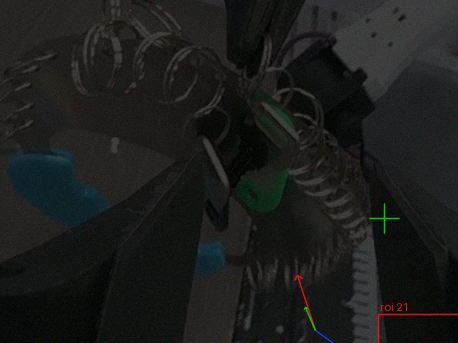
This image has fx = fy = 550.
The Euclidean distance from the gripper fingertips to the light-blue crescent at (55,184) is 0.109 metres.
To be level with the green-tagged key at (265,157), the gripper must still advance 0.025 metres.
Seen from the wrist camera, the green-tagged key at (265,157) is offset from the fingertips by 0.007 metres to the left.
